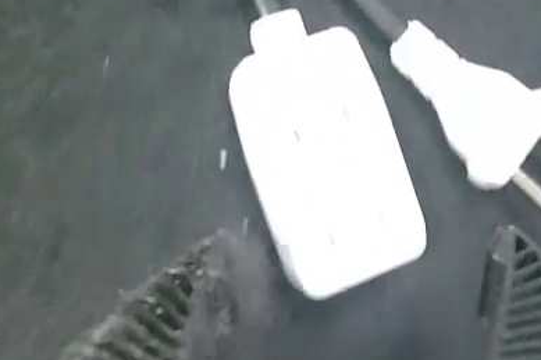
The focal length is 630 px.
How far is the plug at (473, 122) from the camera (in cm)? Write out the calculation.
Physical size ≈ 2.3 cm
Edge pixels: (456, 155), (501, 71)
Size in the image = √((501 - 456)² + (155 - 71)²) = 95 px
Distance from the camera = focal length × physical size / size in the image = 630 × 2.3 / 95 = 15.3 cm
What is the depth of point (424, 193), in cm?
16.0
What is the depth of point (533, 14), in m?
0.162
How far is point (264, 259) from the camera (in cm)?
15.2
